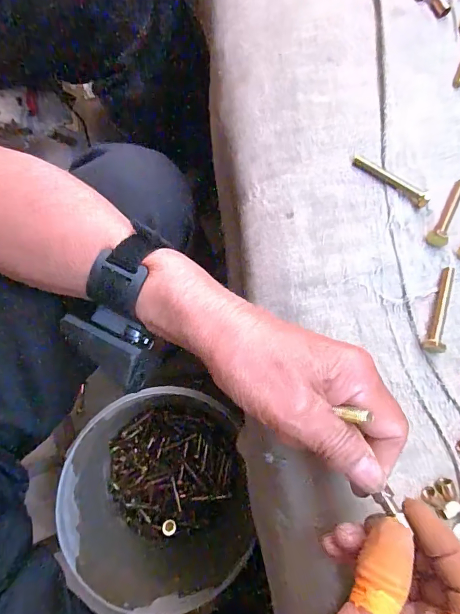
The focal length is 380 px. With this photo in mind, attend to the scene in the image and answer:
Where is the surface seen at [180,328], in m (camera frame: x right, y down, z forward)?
(-0.029, 0.012, 0.220)

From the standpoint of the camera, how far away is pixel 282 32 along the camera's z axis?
0.310 meters

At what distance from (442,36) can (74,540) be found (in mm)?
668

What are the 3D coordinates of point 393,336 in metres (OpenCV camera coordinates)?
(0.118, 0.021, 0.276)

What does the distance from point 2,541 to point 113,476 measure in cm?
29.4

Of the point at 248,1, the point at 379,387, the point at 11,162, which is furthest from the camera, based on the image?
the point at 248,1

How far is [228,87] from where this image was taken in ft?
1.073

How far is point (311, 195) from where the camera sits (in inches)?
11.49

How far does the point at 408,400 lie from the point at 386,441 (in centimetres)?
7.4

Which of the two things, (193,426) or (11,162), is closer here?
(11,162)

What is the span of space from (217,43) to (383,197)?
0.660 feet

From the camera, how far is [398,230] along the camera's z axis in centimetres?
29.1

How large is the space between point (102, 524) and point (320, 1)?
0.673 meters

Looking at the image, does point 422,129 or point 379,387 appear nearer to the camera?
point 379,387

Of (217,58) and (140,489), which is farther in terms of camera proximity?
(140,489)

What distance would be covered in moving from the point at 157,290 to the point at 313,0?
292mm

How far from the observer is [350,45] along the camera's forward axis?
0.315 metres

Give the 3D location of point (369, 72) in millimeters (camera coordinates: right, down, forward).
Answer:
(114, -192, 313)

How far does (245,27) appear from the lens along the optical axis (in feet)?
1.064

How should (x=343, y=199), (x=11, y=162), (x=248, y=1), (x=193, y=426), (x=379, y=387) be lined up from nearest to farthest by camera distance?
1. (x=379, y=387)
2. (x=11, y=162)
3. (x=343, y=199)
4. (x=248, y=1)
5. (x=193, y=426)

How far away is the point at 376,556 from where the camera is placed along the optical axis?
182mm

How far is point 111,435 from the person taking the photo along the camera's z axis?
0.650m

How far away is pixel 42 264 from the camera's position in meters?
0.250
